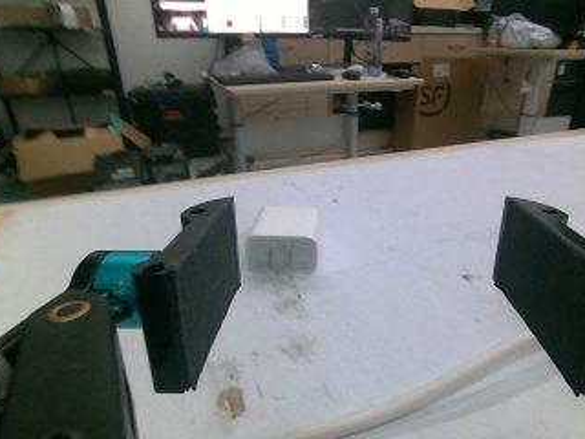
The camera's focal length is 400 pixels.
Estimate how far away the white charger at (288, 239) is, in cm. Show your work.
True size ~ 4.6 cm
Edges: (247, 239), (317, 239)
Size in pixels = 317 - 247 = 70 px
Distance from the camera = focal length * true size / size in pixels = 400 * 4.6 / 70 = 26.3 cm
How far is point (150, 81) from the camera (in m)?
2.739
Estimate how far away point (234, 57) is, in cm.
158.9
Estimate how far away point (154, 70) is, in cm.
272.5
